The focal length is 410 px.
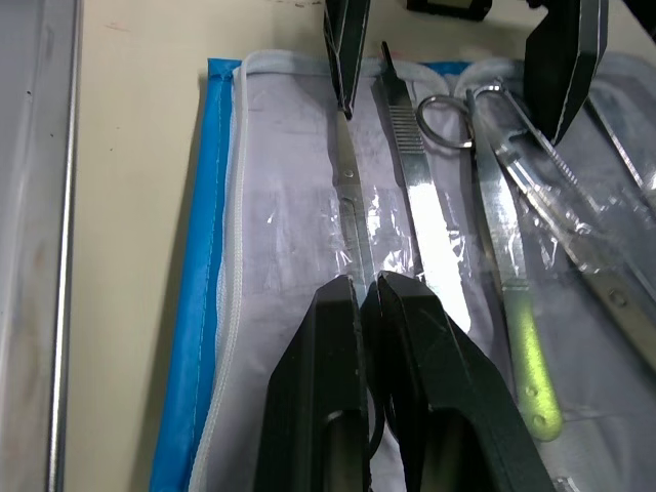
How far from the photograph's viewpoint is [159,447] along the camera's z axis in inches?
3.35

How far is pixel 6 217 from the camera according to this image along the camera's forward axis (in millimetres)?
126

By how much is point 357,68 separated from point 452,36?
0.243 ft

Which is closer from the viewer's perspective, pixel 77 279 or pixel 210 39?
pixel 77 279

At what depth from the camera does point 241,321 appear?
4.09 inches

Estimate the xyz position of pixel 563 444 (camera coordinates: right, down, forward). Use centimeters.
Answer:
(5.7, 4.8, 9.5)

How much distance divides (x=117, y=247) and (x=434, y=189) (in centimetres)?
10.0

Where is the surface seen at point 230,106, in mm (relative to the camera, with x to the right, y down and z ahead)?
(-33, -46, 136)

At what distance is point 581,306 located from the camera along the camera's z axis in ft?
0.374

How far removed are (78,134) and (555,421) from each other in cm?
17.4

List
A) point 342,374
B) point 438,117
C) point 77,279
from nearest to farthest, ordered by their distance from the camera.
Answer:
point 342,374, point 77,279, point 438,117

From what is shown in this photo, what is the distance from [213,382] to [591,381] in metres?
0.096

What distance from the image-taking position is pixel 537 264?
0.388 ft

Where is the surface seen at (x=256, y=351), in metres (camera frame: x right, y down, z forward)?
(-0.017, 0.026, 0.097)

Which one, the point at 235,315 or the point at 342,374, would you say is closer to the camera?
the point at 342,374

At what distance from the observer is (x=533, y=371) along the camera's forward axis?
0.101 m

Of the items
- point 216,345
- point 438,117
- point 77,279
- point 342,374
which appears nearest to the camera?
point 342,374

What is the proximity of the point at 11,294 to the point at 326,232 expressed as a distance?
0.093 metres

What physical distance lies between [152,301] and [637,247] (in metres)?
0.148

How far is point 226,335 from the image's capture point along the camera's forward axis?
9.8 cm

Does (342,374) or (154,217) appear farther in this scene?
(154,217)

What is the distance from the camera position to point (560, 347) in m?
0.108

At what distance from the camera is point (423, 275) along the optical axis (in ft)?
0.371
